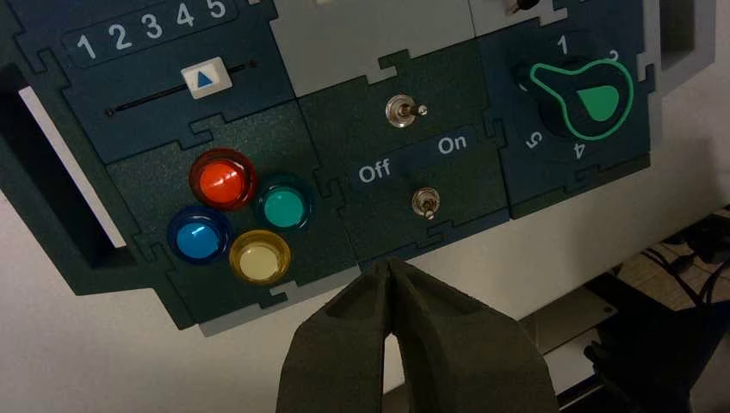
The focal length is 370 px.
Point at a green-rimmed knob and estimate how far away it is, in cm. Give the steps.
Location: (585, 98)
Edges: (539, 103), (633, 97)
Span in pixels = sqrt((633 - 539)**2 + (103 - 97)**2) = 94 px
Actual span ~ 4.9 cm
Distance from the camera = focal length * actual span / span in pixels = 370 * 4.9 / 94 = 19.3 cm
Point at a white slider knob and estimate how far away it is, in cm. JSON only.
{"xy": [207, 77], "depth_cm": 16.4}
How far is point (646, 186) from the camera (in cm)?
34.7
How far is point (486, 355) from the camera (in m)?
0.072
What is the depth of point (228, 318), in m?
0.218
